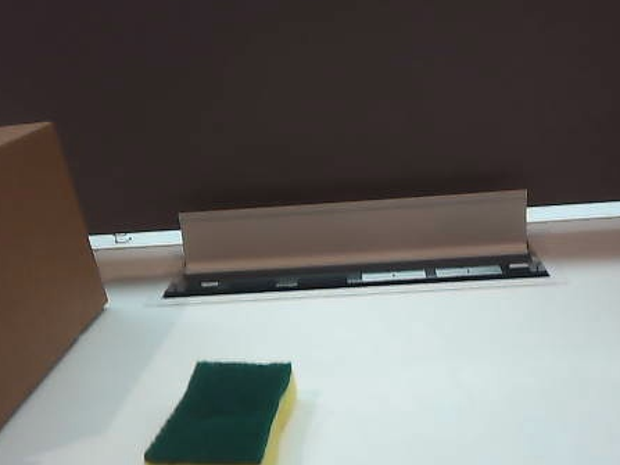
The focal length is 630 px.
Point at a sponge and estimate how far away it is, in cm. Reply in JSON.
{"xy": [214, 451], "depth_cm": 36.4}
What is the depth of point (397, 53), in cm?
63.4
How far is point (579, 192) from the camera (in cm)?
70.0
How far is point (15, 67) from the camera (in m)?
0.656
